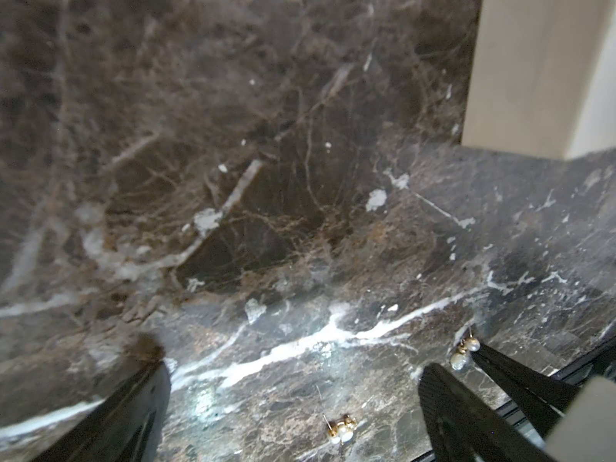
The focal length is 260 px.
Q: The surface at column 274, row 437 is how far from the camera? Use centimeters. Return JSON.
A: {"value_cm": 13.5}
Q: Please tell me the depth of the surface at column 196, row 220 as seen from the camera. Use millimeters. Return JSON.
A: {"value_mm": 80}
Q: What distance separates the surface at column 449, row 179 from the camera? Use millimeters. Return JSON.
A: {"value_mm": 115}
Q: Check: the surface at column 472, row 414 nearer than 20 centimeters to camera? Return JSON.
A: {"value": true}
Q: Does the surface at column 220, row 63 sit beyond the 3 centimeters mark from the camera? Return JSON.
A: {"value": true}
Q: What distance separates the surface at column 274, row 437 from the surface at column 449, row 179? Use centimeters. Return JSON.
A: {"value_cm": 14.7}
